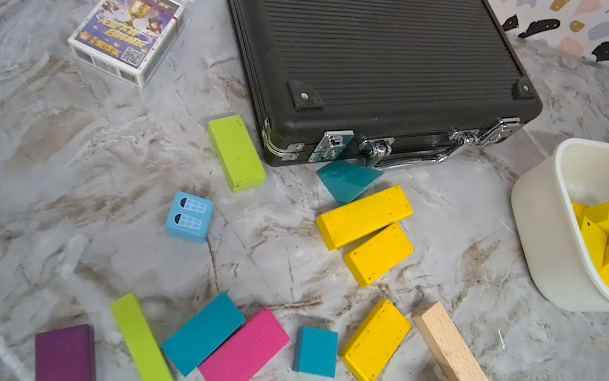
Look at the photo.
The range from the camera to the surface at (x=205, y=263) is 24.3 centimeters.
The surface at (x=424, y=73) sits 31.4 centimeters from the camera.
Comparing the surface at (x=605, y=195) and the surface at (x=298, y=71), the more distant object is the surface at (x=605, y=195).
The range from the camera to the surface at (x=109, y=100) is 27.4 centimeters.
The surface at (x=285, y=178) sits 29.5 centimeters from the camera.
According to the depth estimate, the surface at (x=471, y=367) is 26.1 centimeters from the camera.
